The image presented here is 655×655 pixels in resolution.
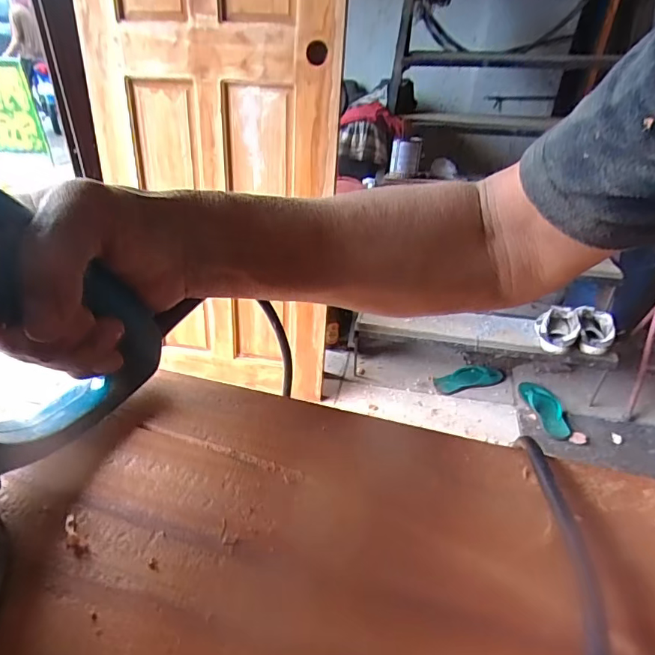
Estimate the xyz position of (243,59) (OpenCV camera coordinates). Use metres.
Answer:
(-0.209, -0.644, 1.196)

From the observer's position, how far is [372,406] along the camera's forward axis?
1564 millimetres

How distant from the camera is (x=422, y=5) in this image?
83.60 inches

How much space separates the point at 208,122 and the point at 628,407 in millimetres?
1569

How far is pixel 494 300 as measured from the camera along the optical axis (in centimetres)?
35.8

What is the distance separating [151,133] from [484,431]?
4.287 ft

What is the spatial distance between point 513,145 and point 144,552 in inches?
81.36

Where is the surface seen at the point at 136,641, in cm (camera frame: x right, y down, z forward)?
(-7.4, 12.1, 16.7)

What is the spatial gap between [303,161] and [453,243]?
105.8 centimetres

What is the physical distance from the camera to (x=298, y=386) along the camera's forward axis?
1593mm

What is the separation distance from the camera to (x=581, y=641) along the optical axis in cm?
17.3

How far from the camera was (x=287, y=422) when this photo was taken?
0.883 ft

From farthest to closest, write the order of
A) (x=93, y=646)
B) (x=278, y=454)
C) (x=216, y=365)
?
(x=216, y=365) → (x=278, y=454) → (x=93, y=646)

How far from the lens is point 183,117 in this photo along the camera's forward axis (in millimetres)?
1250

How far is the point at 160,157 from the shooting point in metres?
1.279

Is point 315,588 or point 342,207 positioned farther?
point 342,207

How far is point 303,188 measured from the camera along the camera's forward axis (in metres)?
1.347

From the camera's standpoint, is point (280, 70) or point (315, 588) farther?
point (280, 70)

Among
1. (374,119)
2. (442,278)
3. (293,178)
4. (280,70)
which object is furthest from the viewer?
(374,119)

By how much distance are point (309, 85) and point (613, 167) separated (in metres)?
1.061

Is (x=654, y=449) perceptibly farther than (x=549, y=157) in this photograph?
Yes

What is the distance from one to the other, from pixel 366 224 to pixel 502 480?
0.175 meters

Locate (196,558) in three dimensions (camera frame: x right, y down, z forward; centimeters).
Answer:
(-5.8, 10.2, 19.7)
